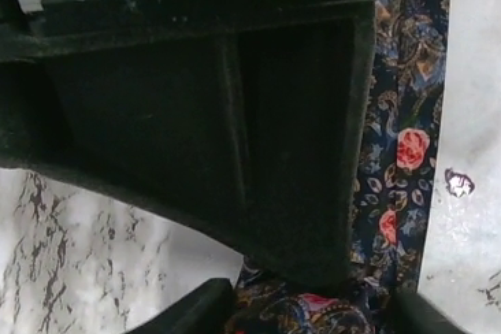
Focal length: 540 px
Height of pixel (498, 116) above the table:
0.0 inches
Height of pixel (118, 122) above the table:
2.3 inches
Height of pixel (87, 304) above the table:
0.0 inches
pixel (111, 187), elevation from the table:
2.1 inches
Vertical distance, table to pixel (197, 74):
2.6 inches
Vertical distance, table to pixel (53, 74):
2.6 inches
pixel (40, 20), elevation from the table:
3.5 inches
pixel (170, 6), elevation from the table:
3.5 inches
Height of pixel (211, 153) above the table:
2.0 inches
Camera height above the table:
6.1 inches
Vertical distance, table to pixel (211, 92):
2.5 inches
